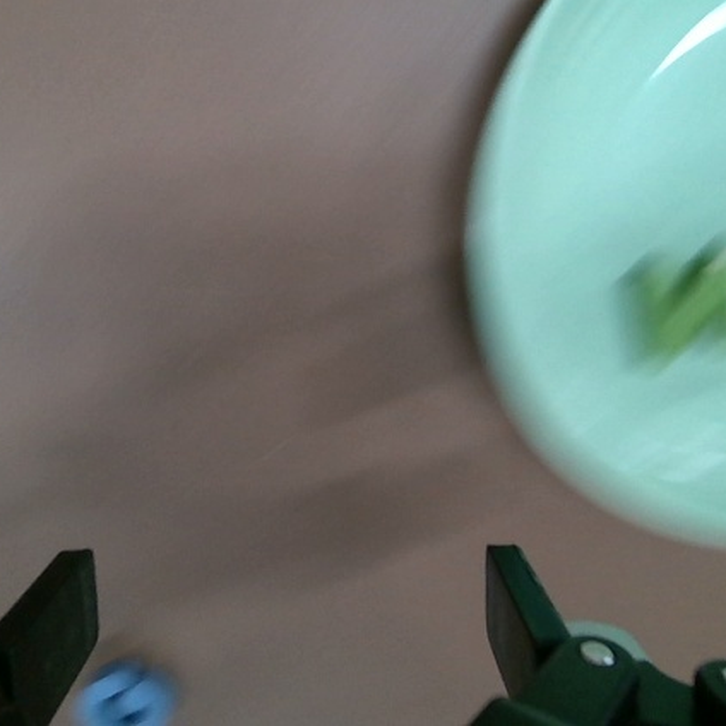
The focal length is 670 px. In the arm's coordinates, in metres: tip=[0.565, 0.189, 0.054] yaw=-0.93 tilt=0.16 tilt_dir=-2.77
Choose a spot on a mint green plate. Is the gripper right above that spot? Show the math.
Mint green plate: pixel (678, 101)
Spot straight below the gripper: (307, 452)
Gap right in the image ≈ 0.107 m
Gap up in the image ≈ 0.108 m
Image right, in the arm's axes = (cos(yaw), sin(yaw)) = (cos(-0.93), sin(-0.93)) = (0.598, -0.802)
Image up, in the arm's axes = (-sin(yaw), cos(yaw)) = (0.802, 0.598)
Move = gap right × image right + gap up × image up = 0.107 × (0.598, -0.802) + 0.108 × (0.802, 0.598) = (0.151, -0.021) m
Goal = tip + move = (0.565, 0.189) + (0.151, -0.021) = (0.716, 0.168) m
Length of the move = √(0.151² + (-0.021)²) = 0.152 m
Lined up (within 0.02 m)? 0.152 ≥ 0.02, so no
